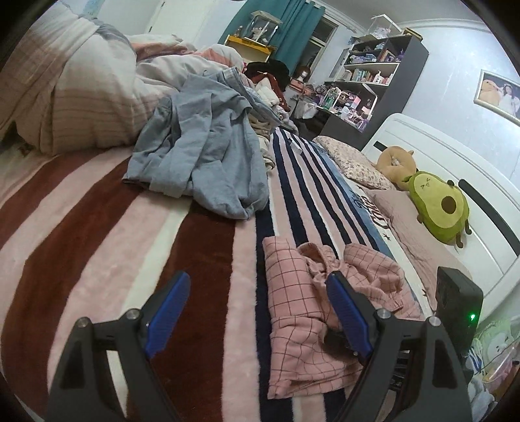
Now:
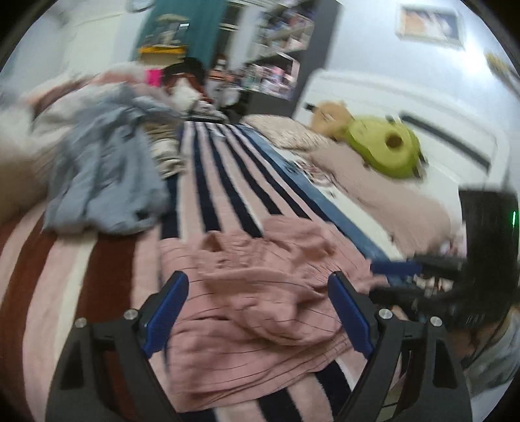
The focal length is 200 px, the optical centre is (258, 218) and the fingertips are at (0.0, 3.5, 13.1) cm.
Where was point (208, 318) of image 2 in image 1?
[315, 318]
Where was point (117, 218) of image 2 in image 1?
[221, 198]
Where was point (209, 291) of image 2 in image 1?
[315, 295]
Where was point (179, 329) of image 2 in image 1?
[289, 322]
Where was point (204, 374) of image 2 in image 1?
[300, 365]
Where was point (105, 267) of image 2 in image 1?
[201, 243]
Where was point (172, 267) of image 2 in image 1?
[286, 266]
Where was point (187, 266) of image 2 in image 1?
[301, 268]
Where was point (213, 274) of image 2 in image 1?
[320, 281]
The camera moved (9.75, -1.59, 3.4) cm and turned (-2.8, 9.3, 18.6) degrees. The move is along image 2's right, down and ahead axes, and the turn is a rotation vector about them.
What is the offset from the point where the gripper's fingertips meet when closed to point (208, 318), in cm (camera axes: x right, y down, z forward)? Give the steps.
Same point in image 1: (315, 318)
Lens distortion: too large to triangulate
Estimated depth ≈ 14.9 cm
Right of the camera ≈ -4.2 cm
Down from the camera ≈ 8.4 cm
From the fingertips = (right, down, depth) - fingertips = (-4.2, 8.4, 14.9) - (0.0, 3.5, 13.1) = (-4.2, 4.9, 1.8) cm
If I closed now, would that point be between the fingertips? no
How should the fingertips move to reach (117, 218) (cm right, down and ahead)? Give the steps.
Same point in image 1: (221, 198)
Lens distortion: too large to triangulate
Estimated depth ≈ 23.1 cm
Right of the camera ≈ -20.0 cm
Down from the camera ≈ 0.0 cm
From the fingertips = (right, down, depth) - fingertips = (-20.0, 0.0, 23.1) - (0.0, 3.5, 13.1) = (-20.0, -3.5, 10.0) cm
If I closed now, would that point be between the fingertips? no
